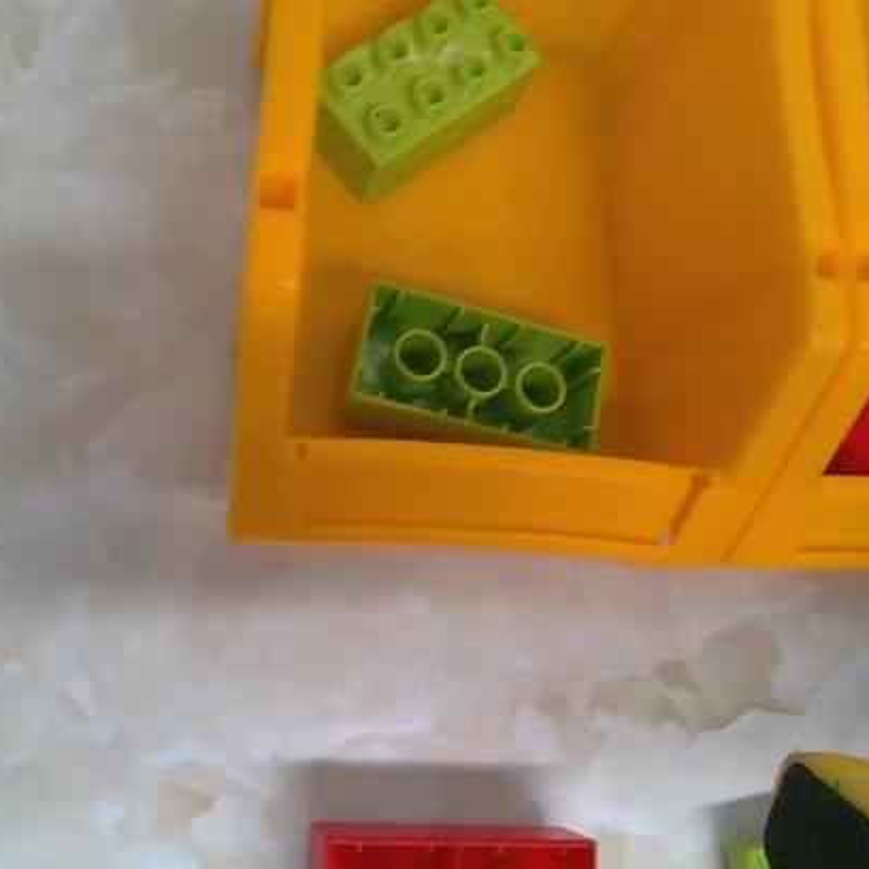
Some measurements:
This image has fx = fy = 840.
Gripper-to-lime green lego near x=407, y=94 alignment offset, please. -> 1.4 cm to the right; 6.8 cm up.
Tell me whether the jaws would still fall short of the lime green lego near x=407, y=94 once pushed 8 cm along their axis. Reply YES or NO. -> YES.
